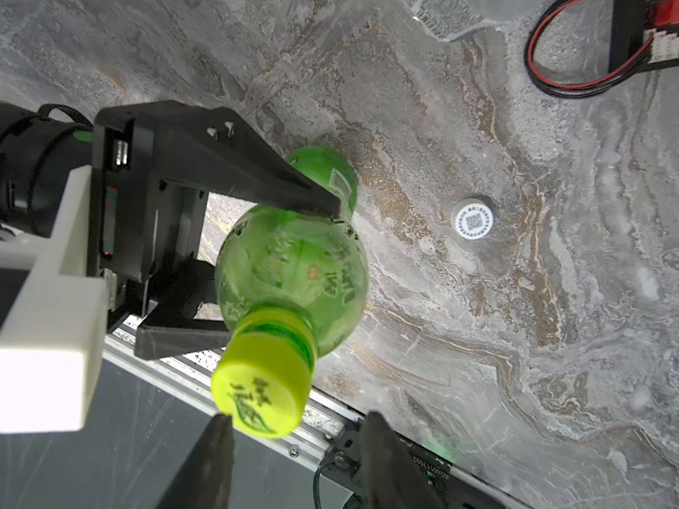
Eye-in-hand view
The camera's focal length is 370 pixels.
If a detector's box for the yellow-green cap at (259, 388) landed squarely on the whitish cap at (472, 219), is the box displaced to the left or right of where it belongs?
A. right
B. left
A
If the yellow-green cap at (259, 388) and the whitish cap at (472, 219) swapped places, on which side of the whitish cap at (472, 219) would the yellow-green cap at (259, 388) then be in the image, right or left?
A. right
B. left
A
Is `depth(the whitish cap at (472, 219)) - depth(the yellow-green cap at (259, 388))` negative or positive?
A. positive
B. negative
A
